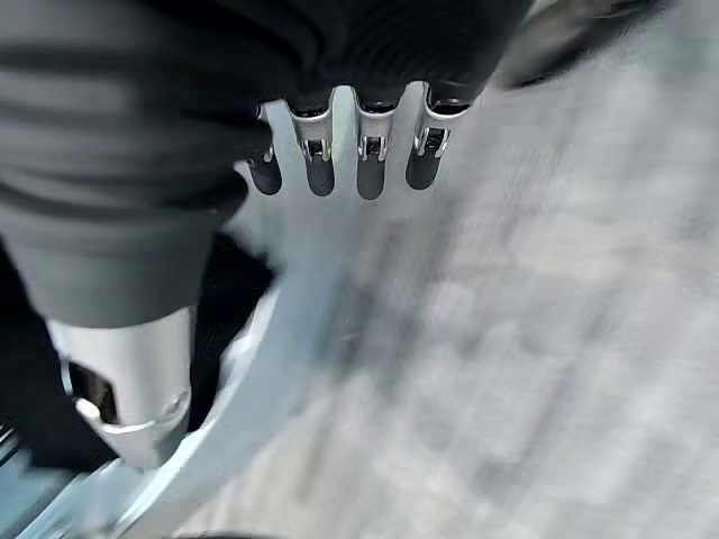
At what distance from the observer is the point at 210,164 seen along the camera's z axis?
0.178 feet

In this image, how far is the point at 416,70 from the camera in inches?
2.81

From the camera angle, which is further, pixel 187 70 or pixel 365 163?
pixel 365 163

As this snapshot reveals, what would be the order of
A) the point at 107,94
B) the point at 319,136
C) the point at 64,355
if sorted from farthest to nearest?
1. the point at 319,136
2. the point at 64,355
3. the point at 107,94

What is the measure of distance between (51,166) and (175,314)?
2.9 centimetres

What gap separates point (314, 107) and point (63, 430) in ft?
0.707

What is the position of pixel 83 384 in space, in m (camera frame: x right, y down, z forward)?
(-0.047, 0.018, 0.065)

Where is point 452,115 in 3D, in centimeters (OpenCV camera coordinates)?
(3.6, -5.6, 11.8)

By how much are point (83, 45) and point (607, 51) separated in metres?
0.377

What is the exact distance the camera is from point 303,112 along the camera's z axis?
0.399 ft

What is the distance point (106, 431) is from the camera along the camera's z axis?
0.074 m

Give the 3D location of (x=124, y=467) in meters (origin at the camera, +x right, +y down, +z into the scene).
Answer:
(-0.142, 0.120, 0.232)

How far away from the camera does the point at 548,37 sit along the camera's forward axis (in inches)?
11.17

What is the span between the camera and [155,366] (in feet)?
0.222

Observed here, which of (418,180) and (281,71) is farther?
(418,180)

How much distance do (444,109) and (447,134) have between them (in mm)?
22

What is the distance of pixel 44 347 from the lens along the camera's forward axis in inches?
7.19

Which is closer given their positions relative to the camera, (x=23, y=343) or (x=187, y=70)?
(x=187, y=70)

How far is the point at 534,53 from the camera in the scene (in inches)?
11.57

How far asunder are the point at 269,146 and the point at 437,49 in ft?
0.121

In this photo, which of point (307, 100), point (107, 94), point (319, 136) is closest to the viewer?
point (107, 94)

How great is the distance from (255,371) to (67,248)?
0.310m

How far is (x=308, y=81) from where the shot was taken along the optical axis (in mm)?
66
